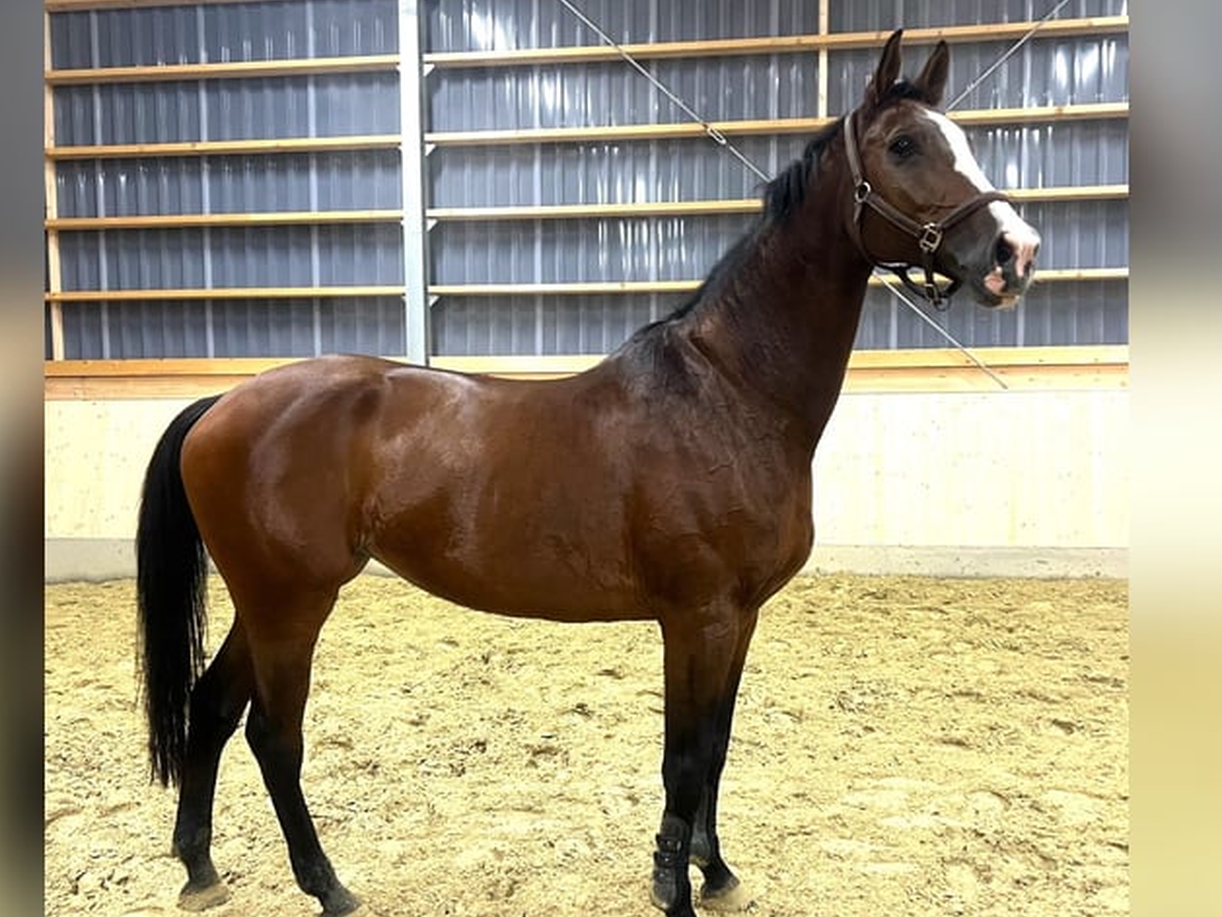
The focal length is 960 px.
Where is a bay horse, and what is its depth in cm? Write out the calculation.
Position in the image: (557, 489)
Edges: (152, 738), (1008, 201)
Apparent size = √((1008 − 152)² + (738 − 201)²) = 1010 px
Physical size ≈ 274.0 cm
Depth = focal length × physical size / apparent size = 960 × 274.0 / 1010 = 260.4 cm
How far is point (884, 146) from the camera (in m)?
2.37
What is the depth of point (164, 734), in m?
2.80
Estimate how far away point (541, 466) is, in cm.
259.8
